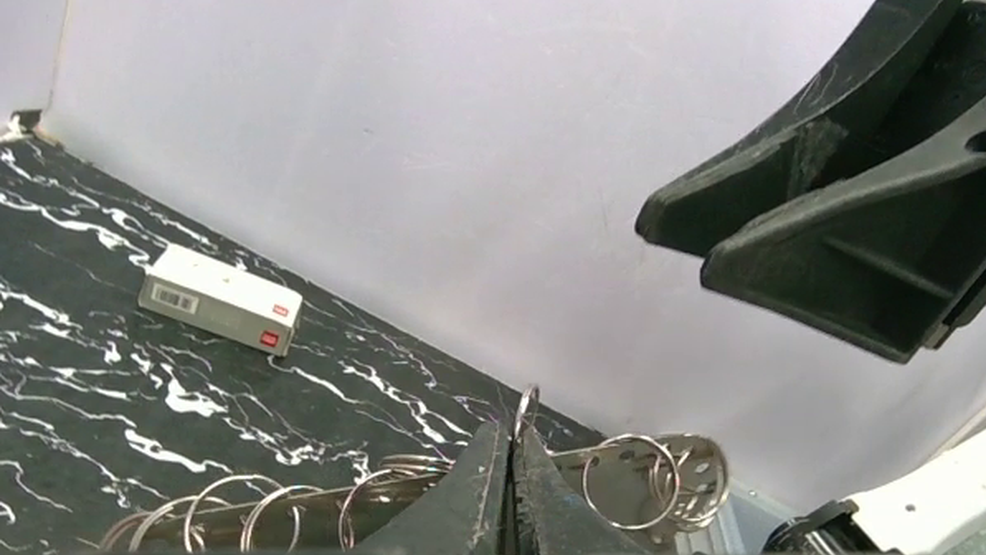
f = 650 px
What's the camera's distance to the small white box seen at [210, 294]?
19.5 inches

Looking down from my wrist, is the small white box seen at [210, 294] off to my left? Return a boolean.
true

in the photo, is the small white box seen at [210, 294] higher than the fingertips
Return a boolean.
true

